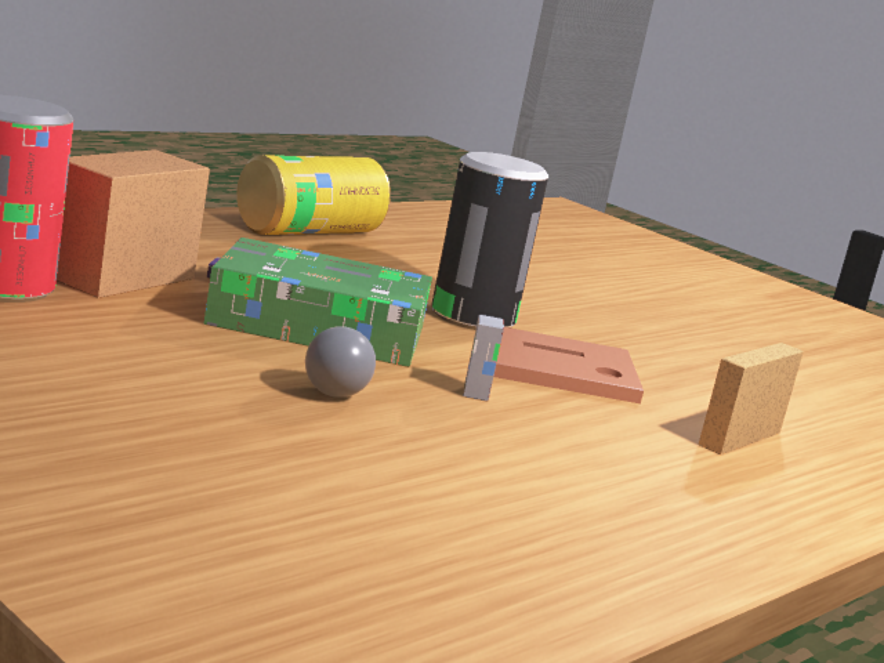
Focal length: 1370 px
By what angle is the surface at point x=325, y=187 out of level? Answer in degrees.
62
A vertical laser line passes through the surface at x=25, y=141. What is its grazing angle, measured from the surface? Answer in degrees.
0
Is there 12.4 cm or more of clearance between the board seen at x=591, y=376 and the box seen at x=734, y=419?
no
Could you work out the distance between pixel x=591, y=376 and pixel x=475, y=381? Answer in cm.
10.0
